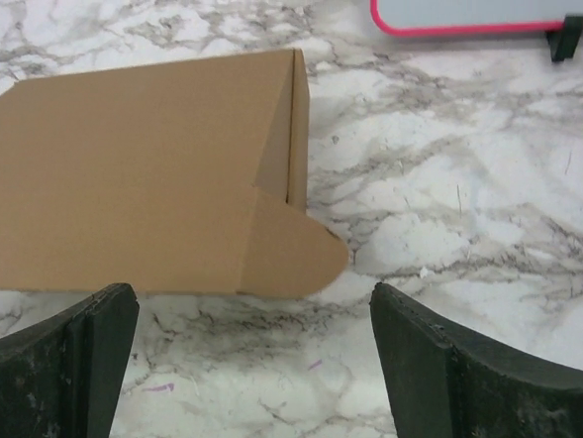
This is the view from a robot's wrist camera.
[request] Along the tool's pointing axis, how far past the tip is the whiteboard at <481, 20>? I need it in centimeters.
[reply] 27.1
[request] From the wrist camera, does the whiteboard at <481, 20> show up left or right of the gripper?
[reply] right
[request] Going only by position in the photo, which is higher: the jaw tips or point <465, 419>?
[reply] the jaw tips
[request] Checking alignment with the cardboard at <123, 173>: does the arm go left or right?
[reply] left
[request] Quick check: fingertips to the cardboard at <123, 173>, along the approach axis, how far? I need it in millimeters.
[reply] 95
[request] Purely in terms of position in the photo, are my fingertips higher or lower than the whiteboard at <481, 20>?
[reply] lower
